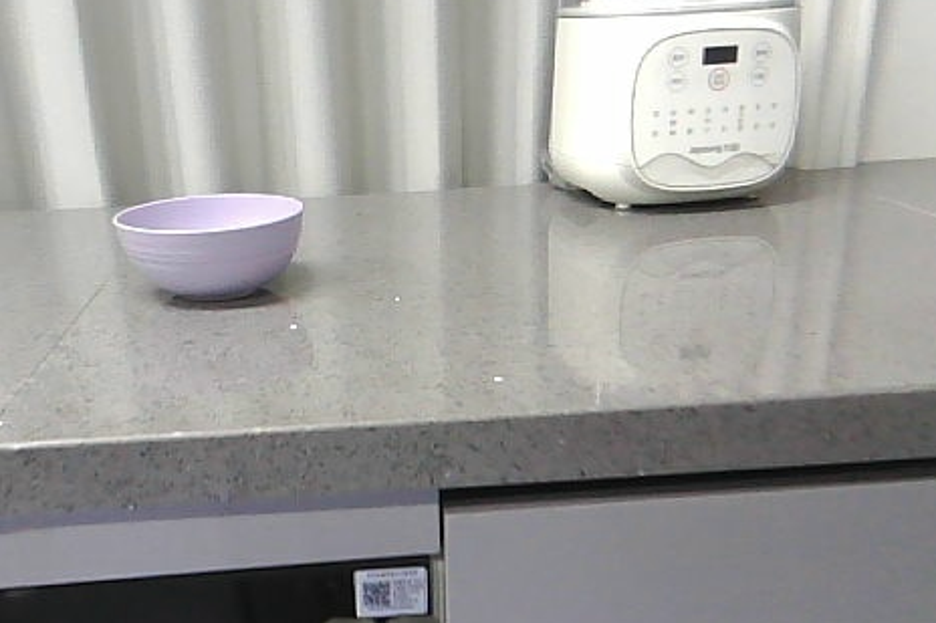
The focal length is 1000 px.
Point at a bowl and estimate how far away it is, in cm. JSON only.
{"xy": [208, 246], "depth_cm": 65.7}
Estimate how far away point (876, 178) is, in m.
1.008
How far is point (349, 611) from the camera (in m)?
0.554
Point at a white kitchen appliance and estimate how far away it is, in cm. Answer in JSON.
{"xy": [674, 95], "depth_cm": 85.1}
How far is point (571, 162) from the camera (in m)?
0.953
